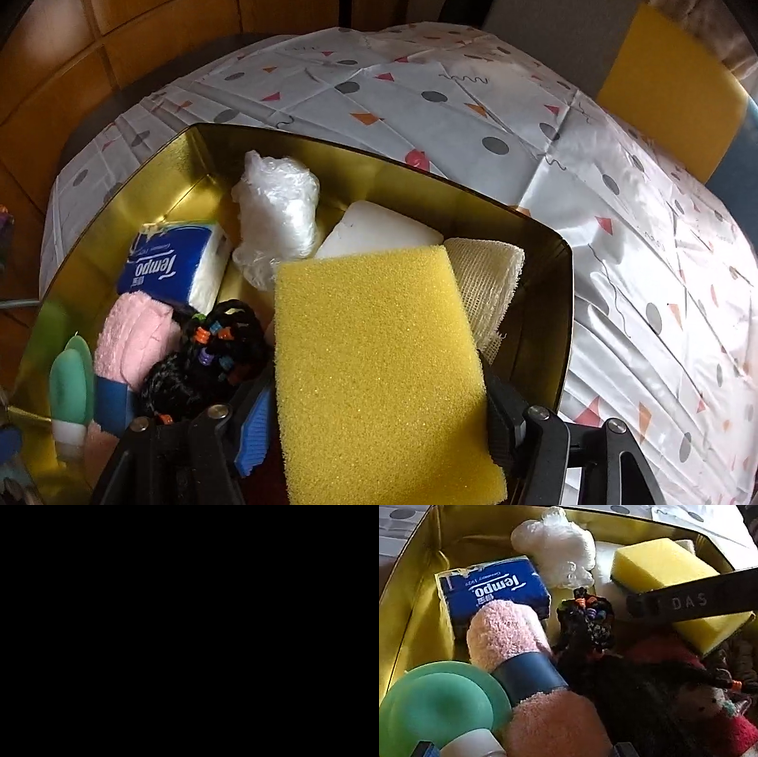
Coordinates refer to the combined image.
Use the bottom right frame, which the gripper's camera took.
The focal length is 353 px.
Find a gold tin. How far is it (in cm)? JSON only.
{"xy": [383, 621], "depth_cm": 19.4}
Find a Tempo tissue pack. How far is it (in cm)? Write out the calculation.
Location: (494, 592)
Edges: (447, 607), (542, 583)
Span in pixels = √((542 - 447)² + (607 - 583)²) = 98 px
True span ≈ 6.9 cm
Depth = focal length · true span / span in pixels = 353 · 6.9 / 98 = 24.9 cm
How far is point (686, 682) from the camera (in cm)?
19.3
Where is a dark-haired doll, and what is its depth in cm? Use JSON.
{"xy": [680, 707], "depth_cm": 18.9}
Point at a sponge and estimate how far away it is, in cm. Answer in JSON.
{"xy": [663, 575], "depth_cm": 23.0}
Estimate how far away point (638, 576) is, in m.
0.24
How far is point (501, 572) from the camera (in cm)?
25.2
